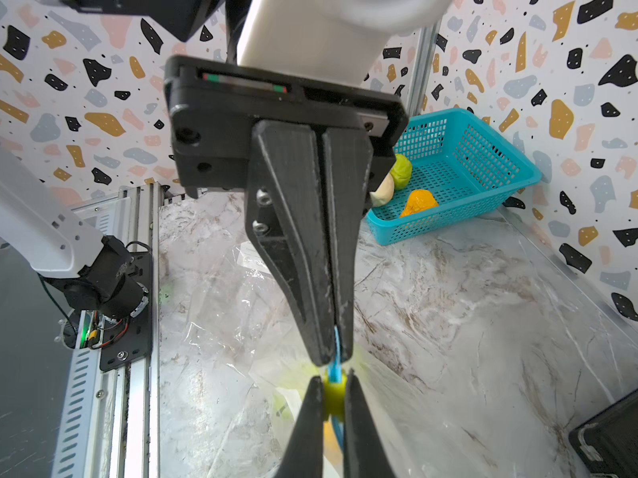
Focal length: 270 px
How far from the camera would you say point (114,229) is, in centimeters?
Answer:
about 60.4 cm
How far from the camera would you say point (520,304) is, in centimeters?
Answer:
about 44.1 cm
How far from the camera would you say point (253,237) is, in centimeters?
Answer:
about 13.0 cm
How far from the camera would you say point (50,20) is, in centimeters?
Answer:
about 45.1 cm
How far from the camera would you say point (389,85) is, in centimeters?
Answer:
about 71.3 cm
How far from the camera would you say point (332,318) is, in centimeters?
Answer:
about 9.3 cm
